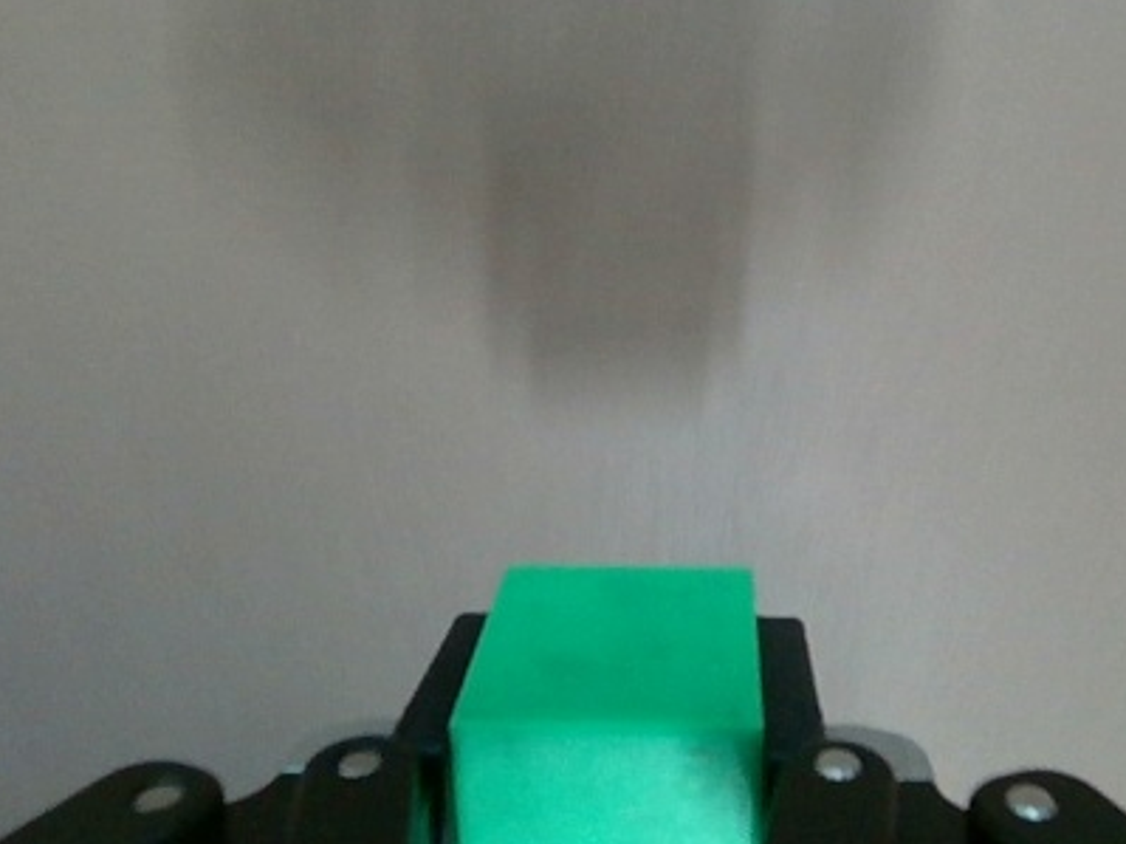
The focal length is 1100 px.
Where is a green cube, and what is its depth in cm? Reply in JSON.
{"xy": [610, 772], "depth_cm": 11.7}
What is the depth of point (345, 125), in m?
0.20
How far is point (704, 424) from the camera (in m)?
0.22
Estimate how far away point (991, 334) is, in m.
0.21
